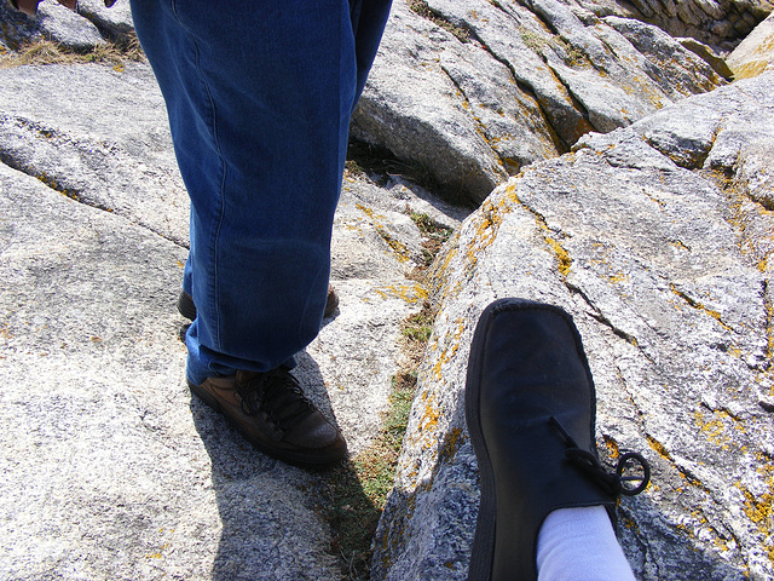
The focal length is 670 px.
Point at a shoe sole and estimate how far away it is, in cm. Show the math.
Pixel: (261, 446)
Edge pixels: (189, 389), (328, 465)
Apparent size = √((328 − 189)² + (465 − 389)²) = 158 px
Physical size ≈ 26.0 cm
Distance from the camera = focal length × physical size ÷ apparent size = 670 × 26.0 ÷ 158 = 110.3 cm
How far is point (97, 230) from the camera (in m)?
1.380
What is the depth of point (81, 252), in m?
1.327
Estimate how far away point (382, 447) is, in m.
1.183
